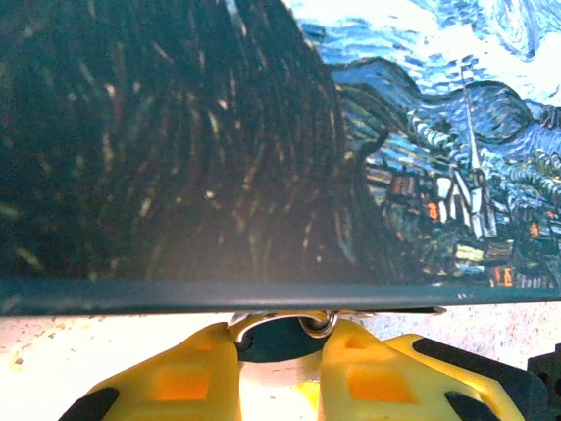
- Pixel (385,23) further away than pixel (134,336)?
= no
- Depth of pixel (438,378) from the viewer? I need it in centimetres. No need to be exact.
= 7
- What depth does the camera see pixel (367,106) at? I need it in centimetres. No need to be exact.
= 7
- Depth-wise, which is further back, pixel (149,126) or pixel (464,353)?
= pixel (464,353)
